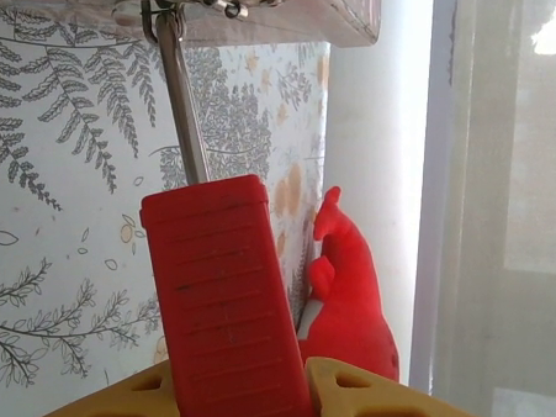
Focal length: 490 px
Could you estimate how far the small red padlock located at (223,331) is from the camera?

About 73 millimetres

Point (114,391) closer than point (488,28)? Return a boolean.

True

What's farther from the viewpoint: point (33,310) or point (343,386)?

Point (33,310)

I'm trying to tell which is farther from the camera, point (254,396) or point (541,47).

Point (541,47)

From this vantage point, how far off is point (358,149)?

About 619 millimetres

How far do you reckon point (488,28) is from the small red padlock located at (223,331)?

About 616 millimetres

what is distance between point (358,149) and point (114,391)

About 568 millimetres

